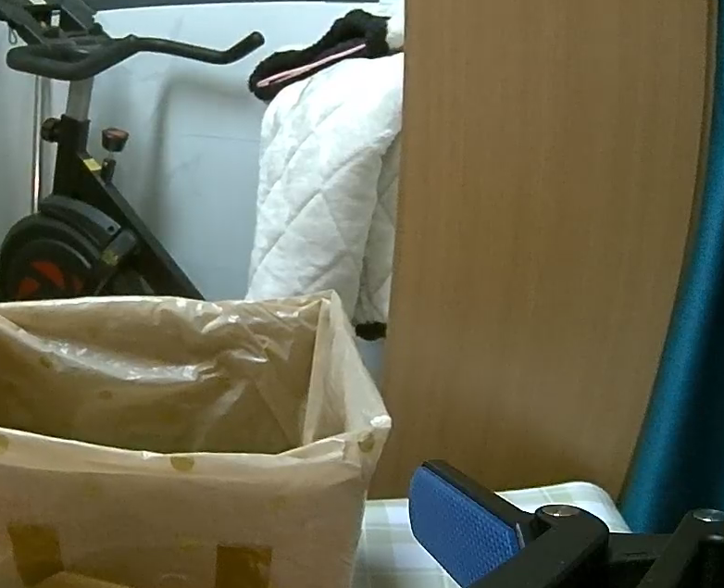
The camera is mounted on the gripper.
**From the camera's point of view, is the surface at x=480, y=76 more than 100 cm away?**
Nope.

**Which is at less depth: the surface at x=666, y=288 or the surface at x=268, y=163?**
surface at x=666, y=288

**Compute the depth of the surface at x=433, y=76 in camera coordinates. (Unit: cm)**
67.2

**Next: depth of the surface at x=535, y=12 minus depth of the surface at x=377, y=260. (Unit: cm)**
-32.8

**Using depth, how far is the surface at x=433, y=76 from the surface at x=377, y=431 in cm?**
43.4

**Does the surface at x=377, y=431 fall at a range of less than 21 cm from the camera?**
Nope.

